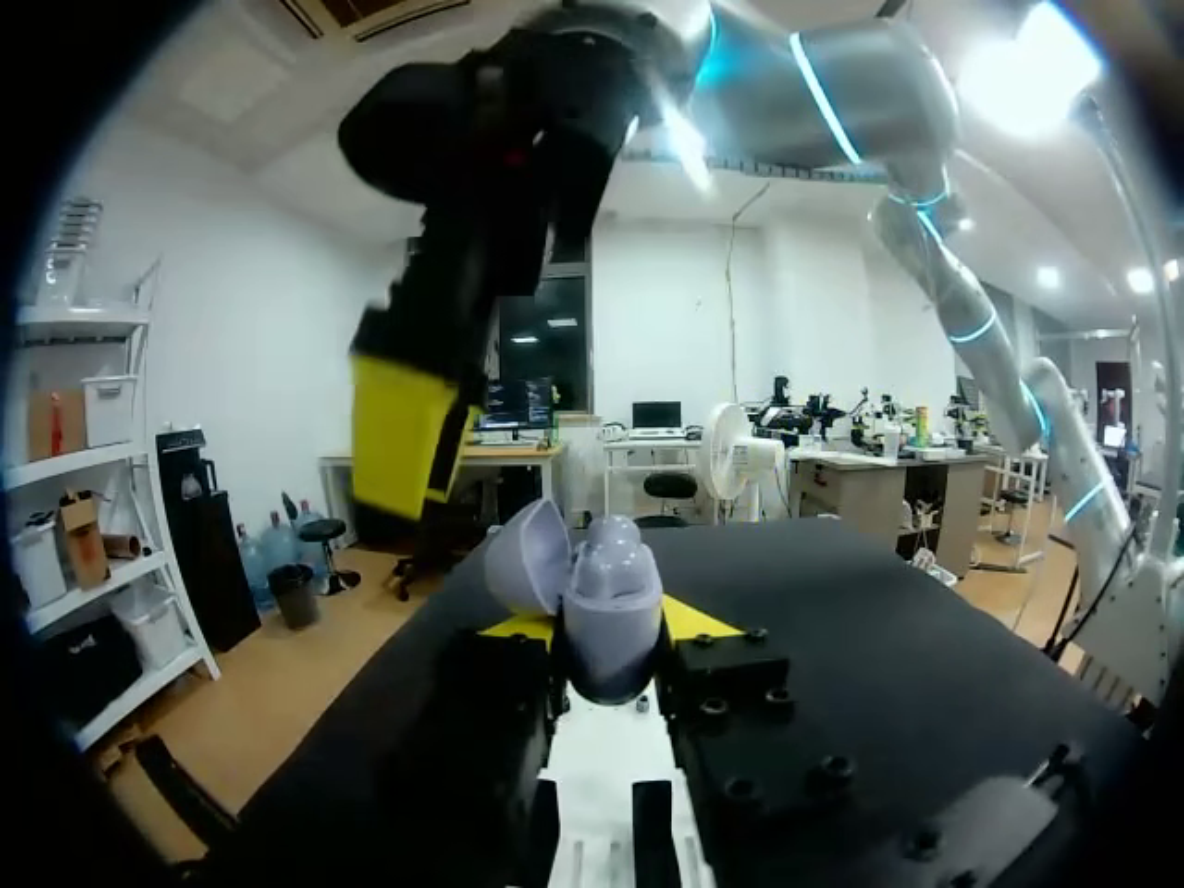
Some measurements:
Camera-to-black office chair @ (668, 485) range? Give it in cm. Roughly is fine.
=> 204cm
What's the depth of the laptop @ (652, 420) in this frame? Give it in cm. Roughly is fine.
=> 257cm
